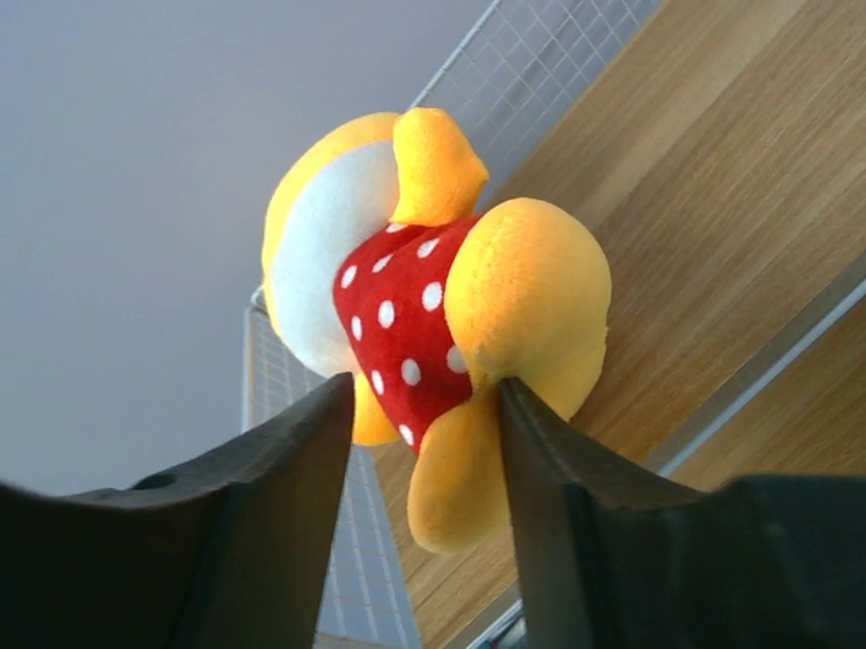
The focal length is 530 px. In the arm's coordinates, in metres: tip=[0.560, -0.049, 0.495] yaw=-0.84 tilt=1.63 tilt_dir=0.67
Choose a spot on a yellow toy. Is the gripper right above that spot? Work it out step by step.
Yellow toy: pixel (401, 290)
Spot straight below the gripper: (424, 387)
Error right in the image ~ 0.007 m (measured in the arm's xy plane; from this camera angle, the point appears left of the landing spot)
Error up in the image ~ 0.020 m
Image right, in the arm's axes = (cos(yaw), sin(yaw)) = (cos(-0.84), sin(-0.84)) = (0.667, -0.745)
Image up, in the arm's axes = (-sin(yaw), cos(yaw)) = (0.745, 0.667)
Move = error right * image right + error up * image up = 0.007 * (0.667, -0.745) + 0.020 * (0.745, 0.667) = (0.020, 0.008) m
Target = tip + move = (0.560, -0.049) + (0.020, 0.008) = (0.580, -0.041) m
Length of the move = sqrt(0.020**2 + 0.008**2) = 0.022 m
Lined up (within 0.02 m)? 0.022 >= 0.02, so no
